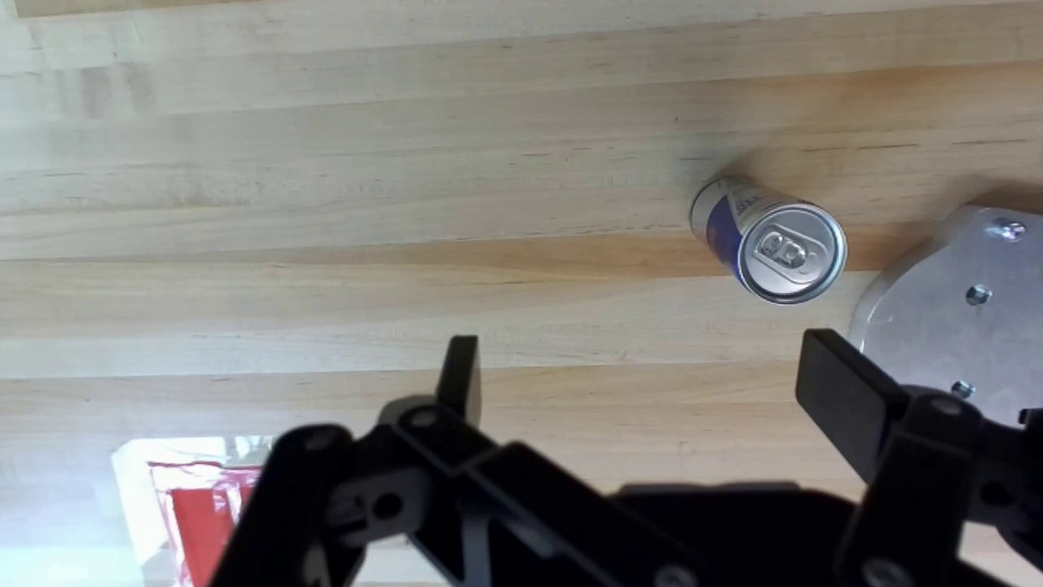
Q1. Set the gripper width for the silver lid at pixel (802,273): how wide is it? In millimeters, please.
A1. 49 mm.

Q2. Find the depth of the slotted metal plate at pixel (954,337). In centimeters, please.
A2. 41.7 cm.

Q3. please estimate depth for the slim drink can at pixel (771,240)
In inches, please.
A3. 11.4 in.

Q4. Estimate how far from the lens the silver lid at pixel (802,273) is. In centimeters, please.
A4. 29.3 cm.

